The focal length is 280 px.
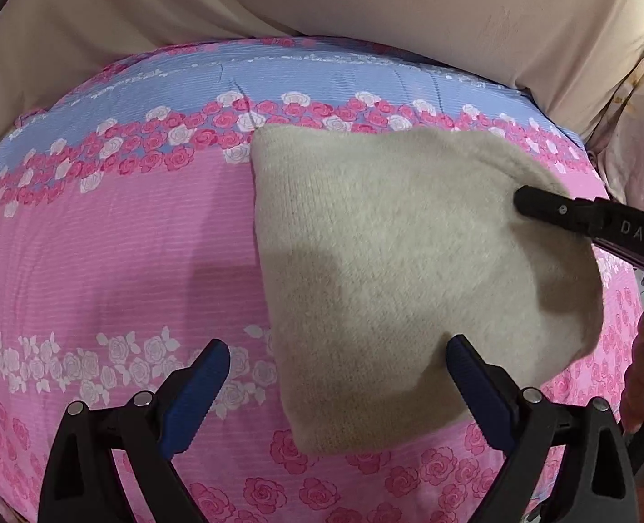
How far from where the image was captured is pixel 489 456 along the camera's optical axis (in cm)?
18.3

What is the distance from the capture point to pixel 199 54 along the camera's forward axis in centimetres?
37.7

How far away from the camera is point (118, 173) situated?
0.26 meters

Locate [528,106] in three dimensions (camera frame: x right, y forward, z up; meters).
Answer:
(0.463, 0.436, 0.355)

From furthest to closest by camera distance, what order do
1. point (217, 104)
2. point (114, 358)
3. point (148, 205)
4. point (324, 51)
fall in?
point (324, 51) → point (217, 104) → point (148, 205) → point (114, 358)

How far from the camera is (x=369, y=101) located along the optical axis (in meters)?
0.36

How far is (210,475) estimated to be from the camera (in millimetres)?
165

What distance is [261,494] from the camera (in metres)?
0.16

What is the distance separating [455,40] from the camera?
1.170 feet

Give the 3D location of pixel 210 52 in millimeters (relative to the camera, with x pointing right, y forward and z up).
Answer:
(-211, 381, 381)

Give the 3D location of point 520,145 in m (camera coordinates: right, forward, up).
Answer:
(0.356, 0.383, 0.213)

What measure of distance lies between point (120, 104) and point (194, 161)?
0.22 m

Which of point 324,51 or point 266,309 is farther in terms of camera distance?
point 324,51

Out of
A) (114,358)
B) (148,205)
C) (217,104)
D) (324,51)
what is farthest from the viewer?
(324,51)

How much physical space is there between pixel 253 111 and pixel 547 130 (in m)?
0.60

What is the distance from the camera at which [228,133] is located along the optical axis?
0.30 metres

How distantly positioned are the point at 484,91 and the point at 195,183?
552mm

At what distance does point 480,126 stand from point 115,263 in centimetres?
54.4

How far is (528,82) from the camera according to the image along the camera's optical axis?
1.326ft

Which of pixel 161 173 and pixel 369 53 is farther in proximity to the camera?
pixel 369 53

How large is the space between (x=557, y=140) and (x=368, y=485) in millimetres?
720

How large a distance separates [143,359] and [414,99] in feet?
1.59

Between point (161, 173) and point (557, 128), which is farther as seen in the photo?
point (557, 128)
